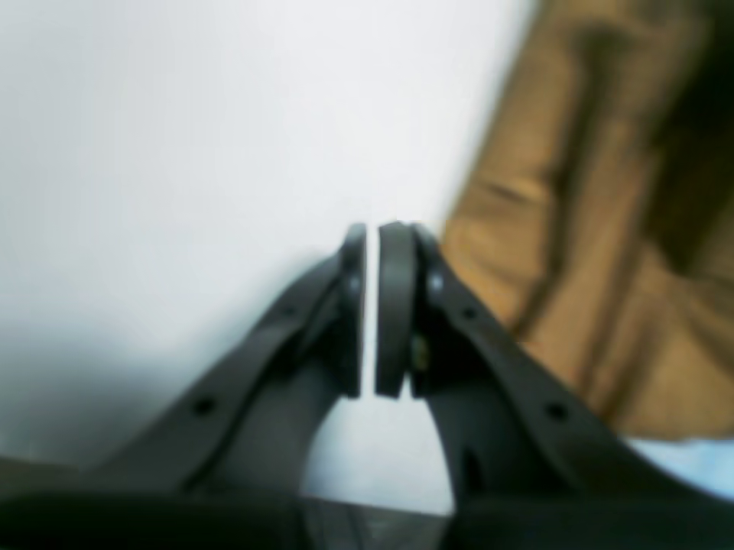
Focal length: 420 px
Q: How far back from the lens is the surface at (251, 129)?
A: The depth is 12.0 centimetres.
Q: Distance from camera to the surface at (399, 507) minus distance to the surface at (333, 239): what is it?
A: The surface at (399, 507) is farther by 6.2 centimetres.
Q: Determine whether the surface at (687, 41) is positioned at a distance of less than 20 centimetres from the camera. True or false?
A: True.
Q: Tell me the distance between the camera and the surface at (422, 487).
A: Approximately 20.0 centimetres.
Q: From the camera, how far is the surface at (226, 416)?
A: Its depth is about 6.3 centimetres.
